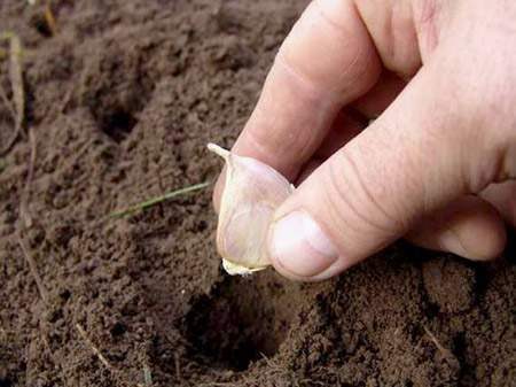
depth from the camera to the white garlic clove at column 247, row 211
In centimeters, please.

27.5

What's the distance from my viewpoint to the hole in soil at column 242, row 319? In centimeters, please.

30.3

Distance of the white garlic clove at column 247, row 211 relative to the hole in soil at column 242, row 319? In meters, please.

0.039

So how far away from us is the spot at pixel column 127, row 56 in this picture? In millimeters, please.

351

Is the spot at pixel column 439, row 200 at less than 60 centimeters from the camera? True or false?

true

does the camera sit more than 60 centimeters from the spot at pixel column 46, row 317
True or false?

false

